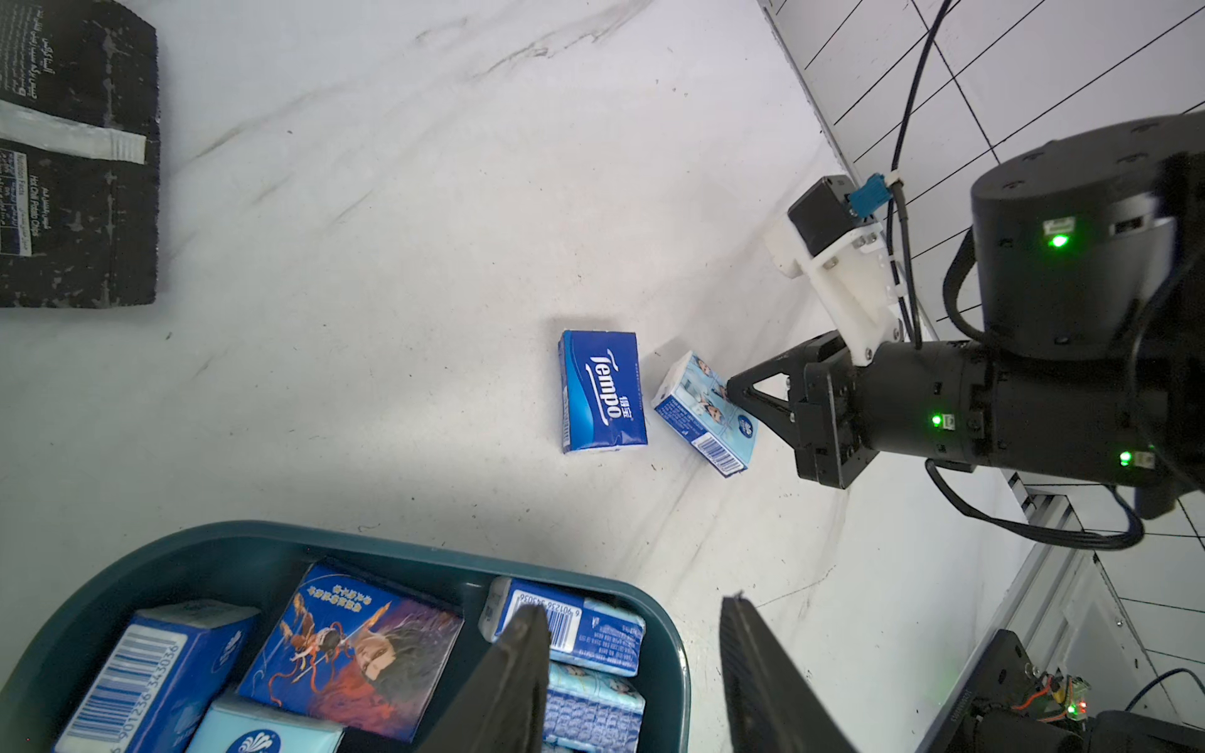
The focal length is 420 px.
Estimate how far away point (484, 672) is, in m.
0.07
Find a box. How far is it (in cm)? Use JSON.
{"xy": [713, 425], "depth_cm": 28.4}
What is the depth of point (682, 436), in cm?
30.0
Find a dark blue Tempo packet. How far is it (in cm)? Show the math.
Pixel: (600, 362)
Opposite edges: (597, 331), (605, 449)
Apparent span = sqrt((605 - 597)^2 + (449 - 331)^2) = 118 px
Real span: about 7.0 cm
Depth = focal length * real span / apparent span = 420 * 7.0 / 118 = 24.9 cm
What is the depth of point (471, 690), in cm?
6.8
